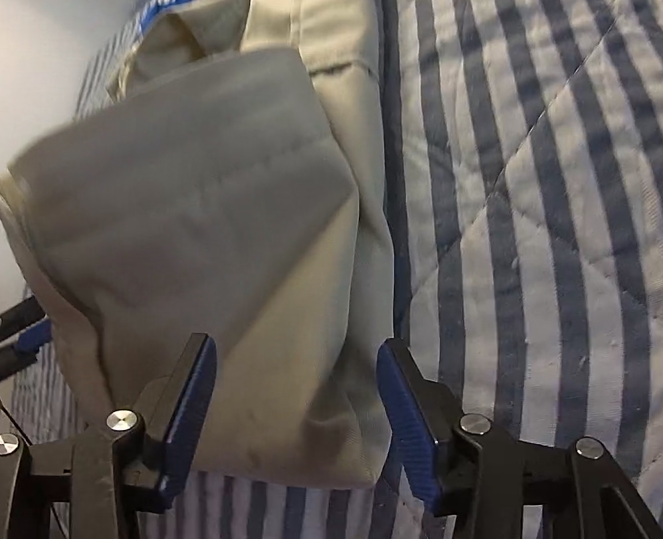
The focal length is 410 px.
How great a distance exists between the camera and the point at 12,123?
48.2cm

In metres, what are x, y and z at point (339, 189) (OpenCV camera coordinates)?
(0.003, -0.030, 0.153)

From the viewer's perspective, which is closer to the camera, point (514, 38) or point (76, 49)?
point (514, 38)

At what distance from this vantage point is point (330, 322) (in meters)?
0.14

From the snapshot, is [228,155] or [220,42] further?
[220,42]

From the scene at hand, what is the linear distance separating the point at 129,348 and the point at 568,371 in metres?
0.17

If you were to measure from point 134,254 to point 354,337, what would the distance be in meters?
0.09

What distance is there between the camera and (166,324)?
0.518 ft

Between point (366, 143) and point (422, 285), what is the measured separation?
0.06 meters

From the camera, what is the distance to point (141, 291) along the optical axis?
0.508 ft

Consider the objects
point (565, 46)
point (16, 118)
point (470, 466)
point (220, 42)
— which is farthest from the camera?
point (16, 118)

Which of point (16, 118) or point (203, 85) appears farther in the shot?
point (16, 118)

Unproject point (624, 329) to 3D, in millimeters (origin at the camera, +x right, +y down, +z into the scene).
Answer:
(93, 21, 105)

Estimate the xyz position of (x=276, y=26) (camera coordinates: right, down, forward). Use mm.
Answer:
(-30, -144, 212)

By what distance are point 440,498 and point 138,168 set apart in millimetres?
148

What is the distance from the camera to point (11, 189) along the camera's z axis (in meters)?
0.13

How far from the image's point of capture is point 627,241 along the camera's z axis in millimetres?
109

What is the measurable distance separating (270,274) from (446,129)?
0.09m

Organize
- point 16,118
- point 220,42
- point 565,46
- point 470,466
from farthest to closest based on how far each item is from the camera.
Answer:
point 16,118
point 220,42
point 565,46
point 470,466

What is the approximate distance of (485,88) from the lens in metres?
0.15

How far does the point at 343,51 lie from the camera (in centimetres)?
17.6

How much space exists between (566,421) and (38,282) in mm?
211

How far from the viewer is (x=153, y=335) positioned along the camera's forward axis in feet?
0.52
